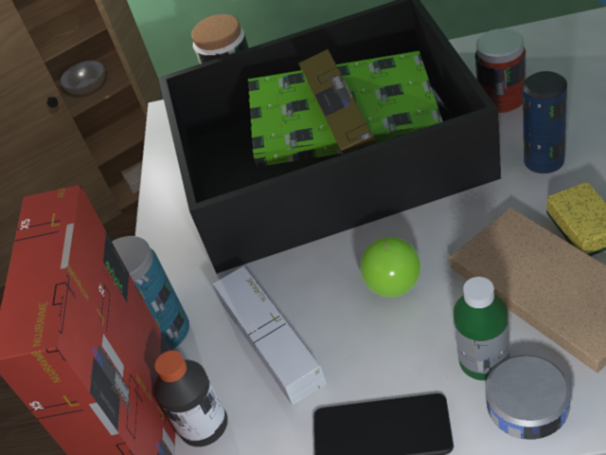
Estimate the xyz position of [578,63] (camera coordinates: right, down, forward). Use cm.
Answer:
(40.9, -24.3, 124.3)

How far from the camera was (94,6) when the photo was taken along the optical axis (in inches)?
85.58

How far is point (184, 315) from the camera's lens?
1.03 metres

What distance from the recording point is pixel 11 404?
6.627 ft

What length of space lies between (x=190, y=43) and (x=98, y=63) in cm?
81.9

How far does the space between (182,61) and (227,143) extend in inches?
12.63

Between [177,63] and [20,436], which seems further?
[20,436]

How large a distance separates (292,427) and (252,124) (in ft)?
1.34

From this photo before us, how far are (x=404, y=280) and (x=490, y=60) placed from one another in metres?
0.36

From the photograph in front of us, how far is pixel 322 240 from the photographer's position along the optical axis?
1105 mm

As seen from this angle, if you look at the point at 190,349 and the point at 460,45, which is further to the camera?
the point at 460,45

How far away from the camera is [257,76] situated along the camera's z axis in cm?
125.6

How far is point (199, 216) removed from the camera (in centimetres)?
102.7

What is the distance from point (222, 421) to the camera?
3.051ft

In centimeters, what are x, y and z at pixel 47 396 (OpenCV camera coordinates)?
(-21.8, 14.5, 71.5)

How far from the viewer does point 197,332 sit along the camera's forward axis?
104.2 cm

